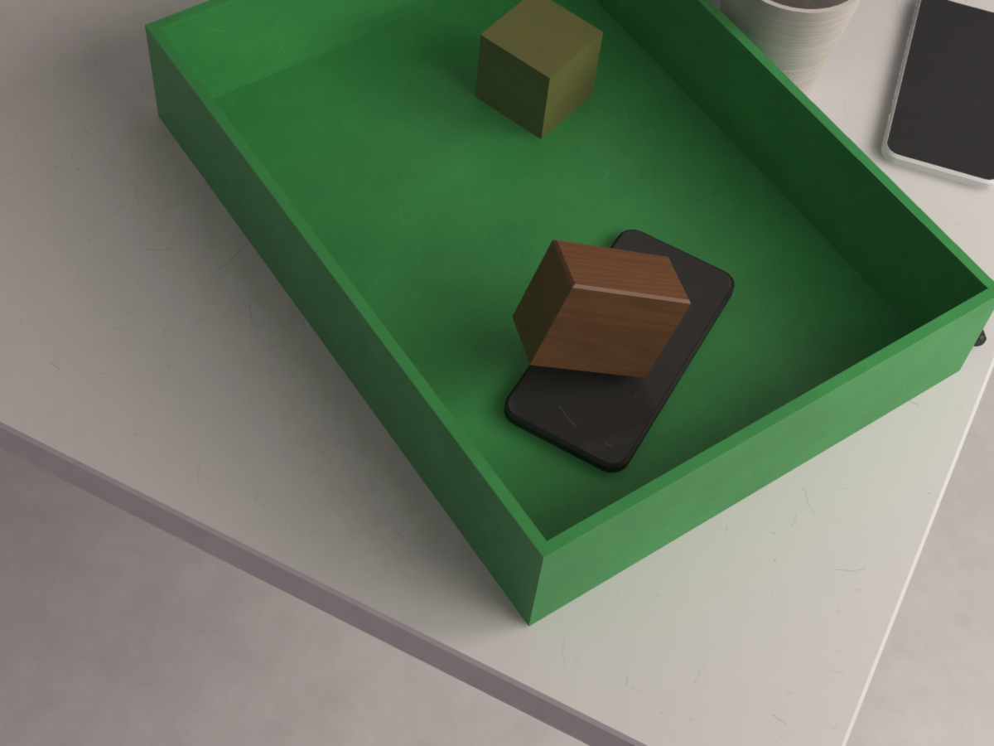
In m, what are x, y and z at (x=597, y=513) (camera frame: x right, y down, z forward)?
(0.047, 0.066, 0.742)

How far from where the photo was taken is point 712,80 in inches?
38.17

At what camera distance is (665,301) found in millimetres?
817

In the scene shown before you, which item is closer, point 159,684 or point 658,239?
point 658,239

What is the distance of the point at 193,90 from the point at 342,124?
11.6 centimetres

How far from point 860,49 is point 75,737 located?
0.919 metres

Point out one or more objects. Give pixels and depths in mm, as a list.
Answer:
- cube (538, 65): 932 mm

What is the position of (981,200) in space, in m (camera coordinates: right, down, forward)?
(0.300, -0.107, 0.973)

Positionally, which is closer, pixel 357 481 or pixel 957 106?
pixel 357 481

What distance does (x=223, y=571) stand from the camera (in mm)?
1540

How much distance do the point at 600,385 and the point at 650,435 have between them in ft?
0.126

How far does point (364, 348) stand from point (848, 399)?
0.253 m

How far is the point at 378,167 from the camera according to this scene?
94.8cm

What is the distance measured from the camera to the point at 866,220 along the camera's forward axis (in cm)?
90.0

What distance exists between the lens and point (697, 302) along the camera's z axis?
898 millimetres

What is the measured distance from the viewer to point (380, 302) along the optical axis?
2.925 feet

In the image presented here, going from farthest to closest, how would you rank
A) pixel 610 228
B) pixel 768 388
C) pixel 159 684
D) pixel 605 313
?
pixel 159 684, pixel 610 228, pixel 768 388, pixel 605 313

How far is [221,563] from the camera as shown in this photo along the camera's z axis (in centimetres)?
154.5
